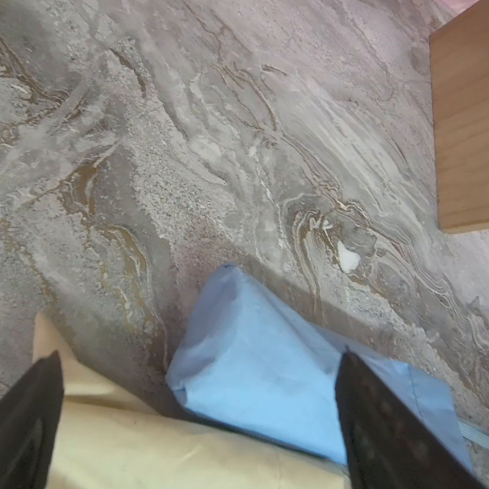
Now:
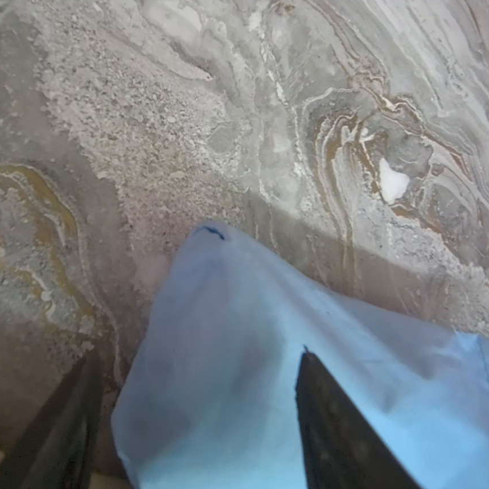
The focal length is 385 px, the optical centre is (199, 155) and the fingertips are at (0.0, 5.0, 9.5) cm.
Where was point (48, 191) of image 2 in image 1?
[132, 243]
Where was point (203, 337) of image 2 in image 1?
[222, 314]
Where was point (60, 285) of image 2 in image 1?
[135, 300]
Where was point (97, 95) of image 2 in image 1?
[161, 190]
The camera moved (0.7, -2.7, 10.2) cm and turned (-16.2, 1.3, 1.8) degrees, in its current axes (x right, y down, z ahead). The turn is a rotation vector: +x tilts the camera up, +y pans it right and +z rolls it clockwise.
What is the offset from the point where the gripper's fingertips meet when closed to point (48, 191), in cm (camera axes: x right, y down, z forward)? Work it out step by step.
In image 1: (132, 243)
Lens distortion: small
With the camera's turn undone = (132, 243) rotated by (16.2, -1.3, -1.8) degrees = (126, 135)
Shift in x = 126 - 48 = 78 px
Pixels from centre = 126 - 199 = -73 px
Depth = (focal length * move right - pixels from centre * move ahead) / shift = (385 * 0.7 - (-73) * 10.2) / 78 = (269.5 - (-744.6)) / 78 = 1014.1 / 78 = 13.0 cm
Right of the camera = (x - centre x) * depth / focal length = (48 - 199) * 13.0 / 385 = -5.1 cm
Down from the camera = (y - centre y) * depth / focal length = (191 - 155) * 13.0 / 385 = 1.2 cm
From the fingertips = (right, down, depth) - fingertips = (-5.1, 1.2, 13.0) - (0.0, 5.0, 9.5) = (-5.1, -3.8, 3.5) cm
Between the fingers? no
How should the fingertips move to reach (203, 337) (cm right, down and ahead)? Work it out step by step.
In image 1: (222, 314)
Lens distortion: small
With the camera's turn undone = (222, 314) rotated by (16.2, -1.3, -1.8) degrees = (215, 196)
Shift in y = 196 - 337 = -141 px
Pixels from centre = 196 - 155 = 41 px
Depth = (focal length * move down - pixels from centre * move ahead) / shift = (385 * (-2.7) - 41 * 10.2) / (-141) = (-1039.5 - 418.2) / (-141) = -1457.7 / (-141) = 10.3 cm
Right of the camera: about 0.1 cm
Down from the camera: about 4.6 cm
From the fingertips = (right, down, depth) - fingertips = (0.1, 4.6, 10.3) - (0.0, 5.0, 9.5) = (0.1, -0.4, 0.8) cm
Between the fingers? maybe
